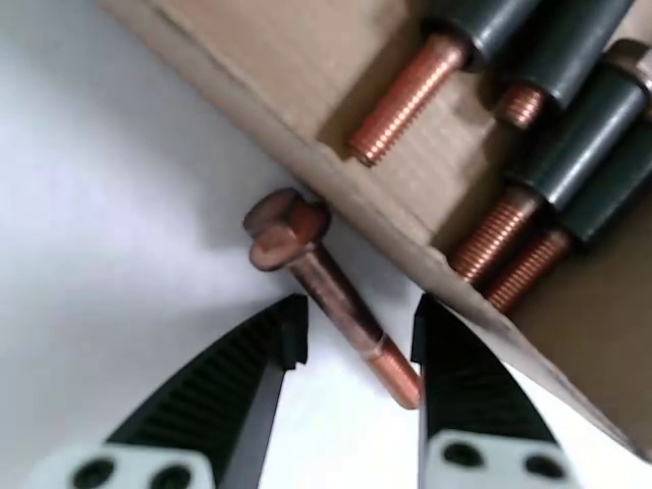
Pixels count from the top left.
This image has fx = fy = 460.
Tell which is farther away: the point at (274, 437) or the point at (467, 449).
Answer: point at (274, 437)
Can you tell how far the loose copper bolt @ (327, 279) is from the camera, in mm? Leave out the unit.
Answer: 116
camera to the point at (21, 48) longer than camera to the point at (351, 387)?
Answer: no
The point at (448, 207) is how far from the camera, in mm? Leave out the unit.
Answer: 132
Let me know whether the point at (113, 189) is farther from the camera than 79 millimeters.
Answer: yes
